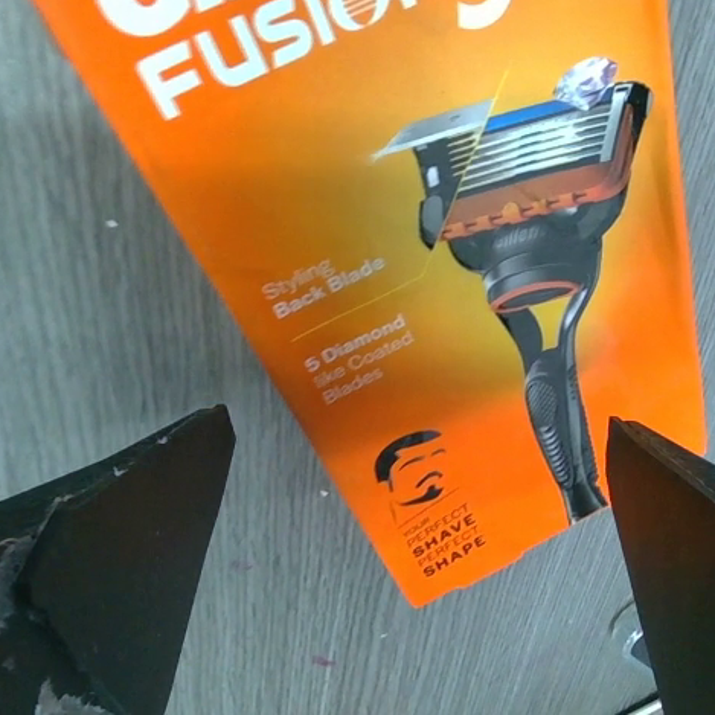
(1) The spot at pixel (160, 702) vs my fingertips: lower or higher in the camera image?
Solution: Lower
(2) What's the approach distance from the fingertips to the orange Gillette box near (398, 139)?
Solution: Approx. 2.2 centimeters
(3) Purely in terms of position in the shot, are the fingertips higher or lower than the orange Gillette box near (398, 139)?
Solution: Lower
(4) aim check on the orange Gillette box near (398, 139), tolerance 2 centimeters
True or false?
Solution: False
